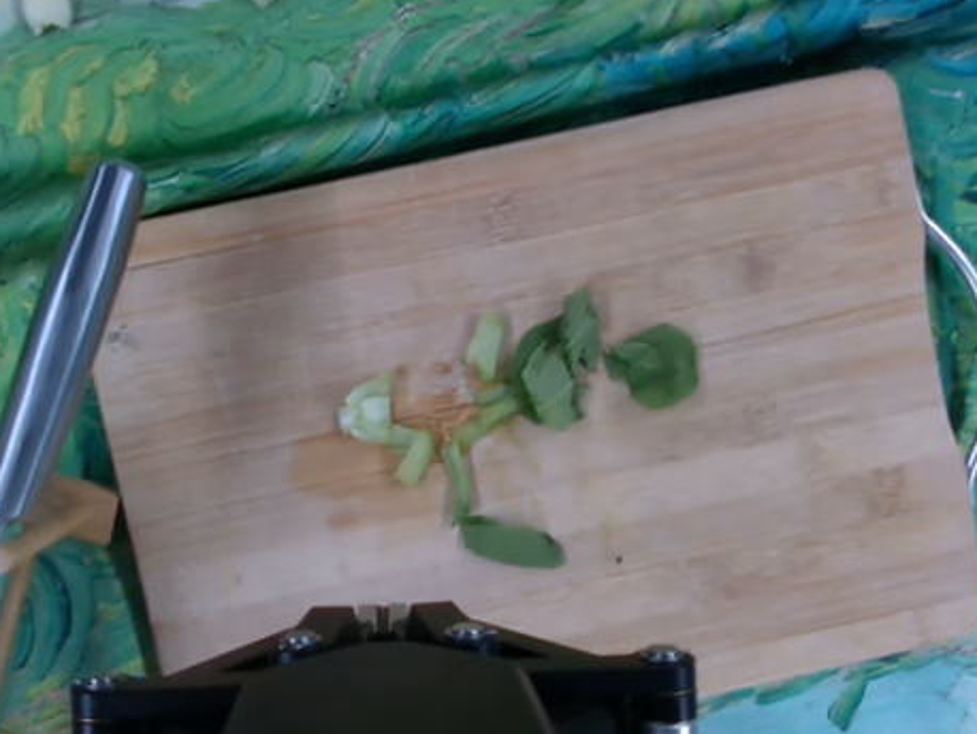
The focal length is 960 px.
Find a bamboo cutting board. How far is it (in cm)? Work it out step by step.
Pixel: (726, 222)
Opposite edges: (129, 519), (935, 351)
Size in pixels = √((935 − 129)² + (519 − 351)²) = 823 px
Real size ≈ 33.3 cm
Depth = focal length × real size / size in pixels = 960 × 33.3 / 823 = 38.8 cm
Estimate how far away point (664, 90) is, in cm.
38.5
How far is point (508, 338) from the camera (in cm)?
38.7
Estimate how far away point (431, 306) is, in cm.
38.6
